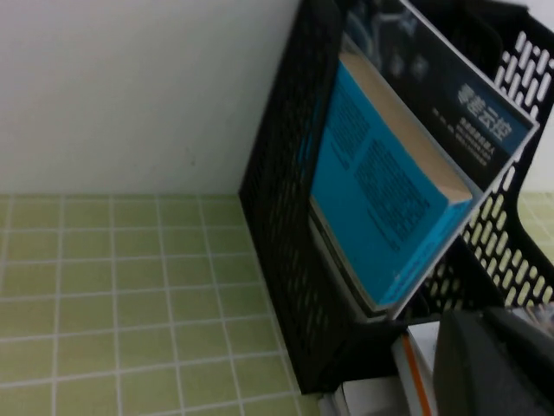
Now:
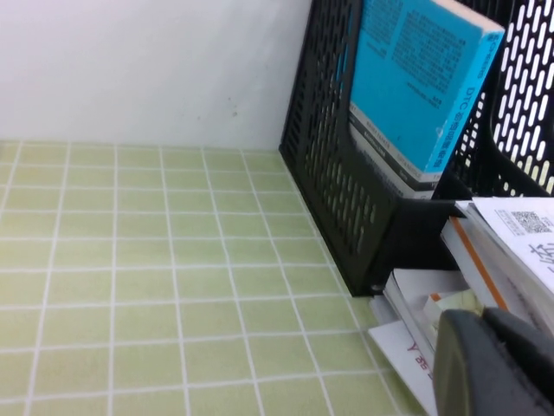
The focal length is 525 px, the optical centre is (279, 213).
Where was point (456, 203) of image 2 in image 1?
[408, 327]
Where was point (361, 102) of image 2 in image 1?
[321, 200]
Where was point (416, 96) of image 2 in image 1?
[376, 229]
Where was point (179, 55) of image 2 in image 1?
[130, 111]
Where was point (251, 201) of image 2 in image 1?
[205, 269]
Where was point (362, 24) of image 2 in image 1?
[326, 120]
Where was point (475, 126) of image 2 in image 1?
hidden
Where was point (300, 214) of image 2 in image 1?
[255, 283]
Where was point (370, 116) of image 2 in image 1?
[329, 219]
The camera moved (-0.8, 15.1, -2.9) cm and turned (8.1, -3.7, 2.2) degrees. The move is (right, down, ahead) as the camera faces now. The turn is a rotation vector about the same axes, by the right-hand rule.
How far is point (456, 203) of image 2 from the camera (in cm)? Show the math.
In image 1: (408, 327)
Lens distortion: small
Without the rotation = (408, 327) rotated by (-8.1, 3.7, -2.2) degrees = (457, 405)
Shift in y = 405 - 203 = 202 px
Pixels from centre = 405 - 213 = 192 px
Depth = (focal length · move down - pixels from centre · move ahead) / shift = (525 · 15.1 - 192 · (-2.9)) / 202 = (7927.5 - (-556.8)) / 202 = 8484.3 / 202 = 42.0 cm
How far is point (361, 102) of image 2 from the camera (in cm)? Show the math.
In image 1: (321, 200)
Lens distortion: small
Without the rotation = (321, 200) rotated by (-8.1, 3.7, -2.2) degrees = (357, 272)
Shift in y = 272 - 102 = 170 px
Pixels from centre = 272 - 213 = 59 px
Depth = (focal length · move down - pixels from centre · move ahead) / shift = (525 · 15.1 - 59 · (-2.9)) / 170 = (7927.5 - (-171.1)) / 170 = 8098.6 / 170 = 47.6 cm
